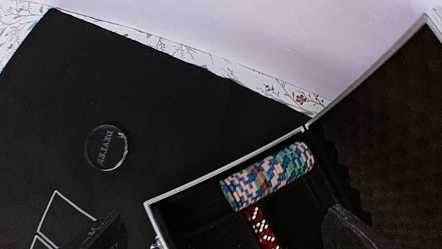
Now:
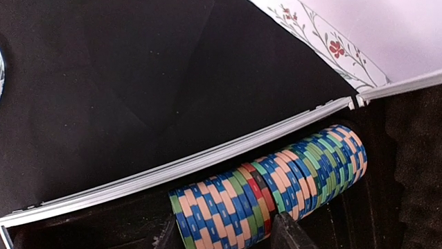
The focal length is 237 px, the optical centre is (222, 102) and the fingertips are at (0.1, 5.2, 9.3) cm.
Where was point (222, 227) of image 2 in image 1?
[244, 186]
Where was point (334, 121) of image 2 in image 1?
[294, 139]
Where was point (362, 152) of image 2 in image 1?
[308, 151]
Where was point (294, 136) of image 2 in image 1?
[273, 149]
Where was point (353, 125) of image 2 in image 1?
[305, 139]
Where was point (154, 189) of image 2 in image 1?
[212, 177]
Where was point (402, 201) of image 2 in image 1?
[349, 175]
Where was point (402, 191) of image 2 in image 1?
[347, 169]
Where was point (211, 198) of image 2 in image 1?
[238, 176]
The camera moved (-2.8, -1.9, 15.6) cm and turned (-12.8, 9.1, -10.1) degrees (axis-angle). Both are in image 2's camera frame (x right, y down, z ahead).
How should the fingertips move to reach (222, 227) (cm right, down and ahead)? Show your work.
Match in image 1: (244, 186)
Lens distortion: large, but it has little effect on this depth
With the camera's turn undone = (244, 186) rotated by (12.8, -9.1, 10.1) degrees = (196, 129)
Disparity in y = 129 - 227 = -98 px
Pixels from centre = 129 - 102 = 27 px
Depth = (focal length * move down - pixels from centre * move ahead) / disparity = (237 * (-1.9) - 27 * 15.6) / (-98) = (-450.3 - 421.2) / (-98) = -871.5 / (-98) = 8.9 cm
Right of the camera: about 0.0 cm
Down from the camera: about 5.2 cm
From the fingertips = (right, down, depth) - fingertips = (0.0, 5.2, 8.9) - (0.1, 5.2, 9.3) = (-0.1, 0.0, -0.4) cm
Between the fingers? yes
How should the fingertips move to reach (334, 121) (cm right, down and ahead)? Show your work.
Match in image 1: (294, 139)
Lens distortion: large, but it has little effect on this depth
With the camera's turn undone = (294, 139) rotated by (12.8, -9.1, 10.1) degrees = (251, 94)
Disparity in x = 251 - 334 = -83 px
Pixels from centre = 251 - 222 = 29 px
Depth = (focal length * move right - pixels from centre * move ahead) / disparity = (237 * (-2.8) - 29 * 15.6) / (-83) = (-663.6 - 452.4) / (-83) = -1116 / (-83) = 13.4 cm
Right of the camera: about 6.8 cm
Down from the camera: about 1.1 cm
From the fingertips = (right, down, depth) - fingertips = (6.8, 1.1, 13.4) - (0.1, 5.2, 9.3) = (6.7, -4.1, 4.1) cm
Between the fingers? no
